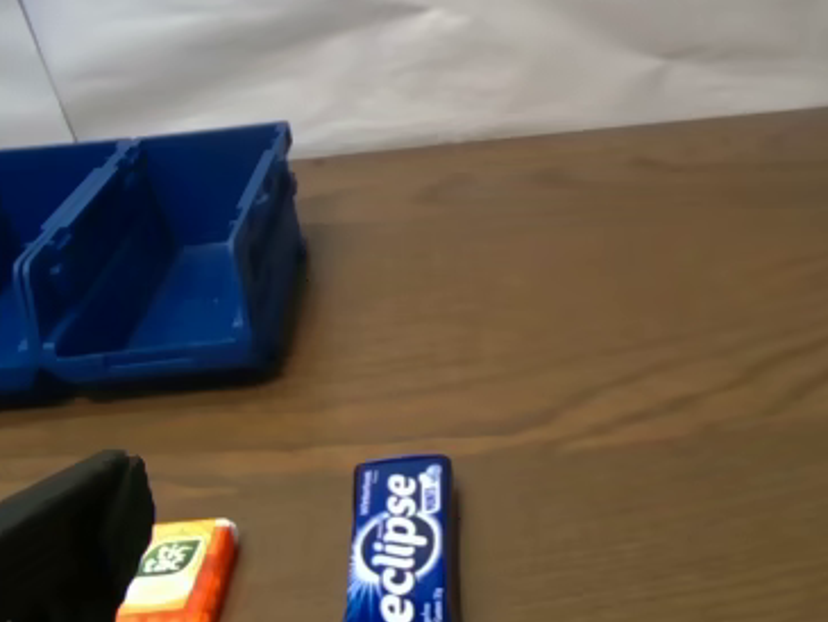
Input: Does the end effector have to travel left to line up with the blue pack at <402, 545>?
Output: yep
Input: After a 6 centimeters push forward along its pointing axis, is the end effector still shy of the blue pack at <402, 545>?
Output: yep
